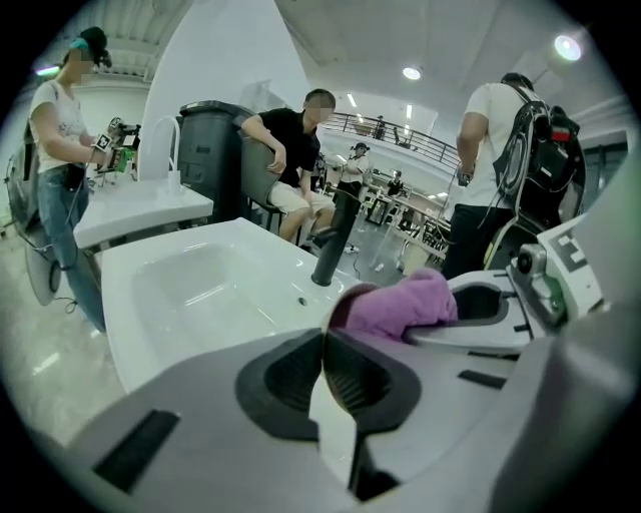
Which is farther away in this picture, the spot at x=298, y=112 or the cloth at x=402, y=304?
The spot at x=298, y=112, I'd say.
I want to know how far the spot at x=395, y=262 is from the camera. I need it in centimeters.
The spot at x=395, y=262 sits about 184.3 centimeters away.
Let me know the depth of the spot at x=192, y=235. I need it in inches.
Roughly 11.9 inches from the viewpoint.
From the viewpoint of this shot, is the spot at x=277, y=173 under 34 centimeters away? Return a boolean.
false
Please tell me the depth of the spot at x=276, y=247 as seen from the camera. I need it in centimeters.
36.7 centimeters.
